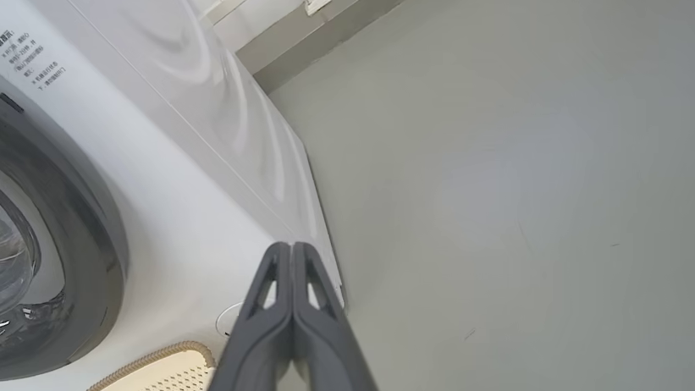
How much distance separates the camera from the spot at 492,96, in millimetres?
671 mm
From the spot at 532,122, how far is the spot at 492,96, in millimetres?
89 mm
What's the distance to the spot at 98,184 from the camera position, in millimetres?
334 mm
Estimate, in the real 3D scene, the distance from the spot at 98,184 to the spot at 149,261. Answer in millimetres.
117 mm
The spot at 532,122 is how far from the camera, in millimetres?
604 mm
From the camera's viewpoint, is the spot at 4,359 closer in than the spot at 199,25? (yes/no)
yes
Can you tell how far the spot at 149,261 is from the camera, in millimetres?
417 mm
Distance, the spot at 199,25 to the spot at 631,146, in millimetres?
570 mm
